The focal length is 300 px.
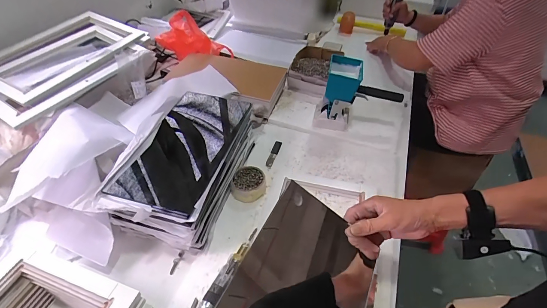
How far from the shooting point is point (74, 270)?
522 mm

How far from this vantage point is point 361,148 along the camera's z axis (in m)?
0.90

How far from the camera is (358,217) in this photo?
516 millimetres

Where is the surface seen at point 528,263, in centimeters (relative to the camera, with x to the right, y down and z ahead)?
(128.3, 55.2, 153.4)

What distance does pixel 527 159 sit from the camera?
1922 millimetres

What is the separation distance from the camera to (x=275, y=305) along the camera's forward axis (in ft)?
2.38

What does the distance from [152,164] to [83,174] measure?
139.0 centimetres

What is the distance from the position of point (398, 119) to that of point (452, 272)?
97.2 centimetres

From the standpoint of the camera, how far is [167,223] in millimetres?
590

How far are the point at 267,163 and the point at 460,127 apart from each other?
677 millimetres

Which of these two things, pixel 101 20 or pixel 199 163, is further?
pixel 199 163

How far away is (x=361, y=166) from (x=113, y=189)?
3.977ft

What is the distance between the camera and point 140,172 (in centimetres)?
200.8

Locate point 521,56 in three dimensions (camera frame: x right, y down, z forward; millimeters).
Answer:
(735, -288, 902)

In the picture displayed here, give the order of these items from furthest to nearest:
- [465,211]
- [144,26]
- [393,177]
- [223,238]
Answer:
[144,26] > [393,177] > [223,238] > [465,211]

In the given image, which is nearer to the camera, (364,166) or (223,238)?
(223,238)

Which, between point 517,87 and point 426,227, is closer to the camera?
point 426,227

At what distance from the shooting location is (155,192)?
2.20 metres

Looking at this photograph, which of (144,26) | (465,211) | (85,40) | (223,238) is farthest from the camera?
(144,26)

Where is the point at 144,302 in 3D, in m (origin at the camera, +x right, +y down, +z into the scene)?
(-0.221, 0.254, 0.521)

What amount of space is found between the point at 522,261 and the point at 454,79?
3.775ft

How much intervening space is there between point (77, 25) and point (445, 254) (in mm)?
1868

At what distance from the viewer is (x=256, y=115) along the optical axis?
0.99 metres
